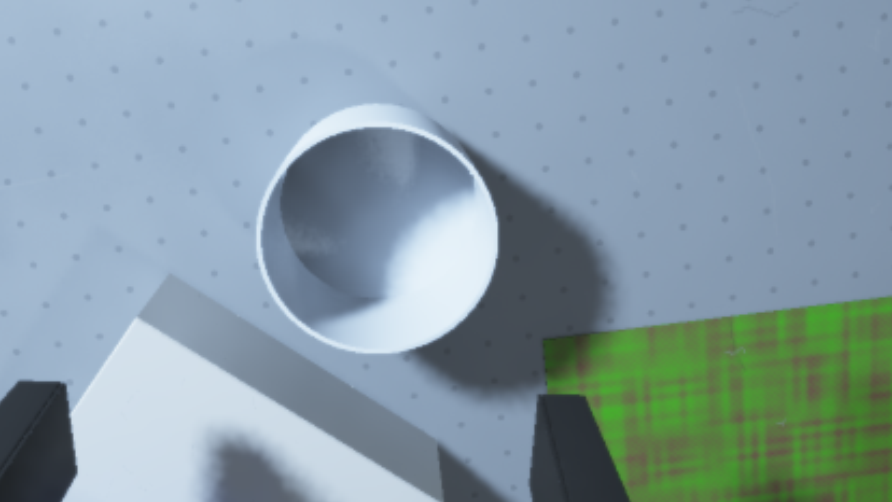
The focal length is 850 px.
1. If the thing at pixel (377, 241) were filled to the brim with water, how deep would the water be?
3.4cm
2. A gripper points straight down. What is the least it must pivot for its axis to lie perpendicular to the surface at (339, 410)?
90 deg
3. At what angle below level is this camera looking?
72 deg
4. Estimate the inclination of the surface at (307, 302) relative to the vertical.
1 deg
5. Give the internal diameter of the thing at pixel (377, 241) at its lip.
5.6cm
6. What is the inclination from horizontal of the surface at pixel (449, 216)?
0 deg
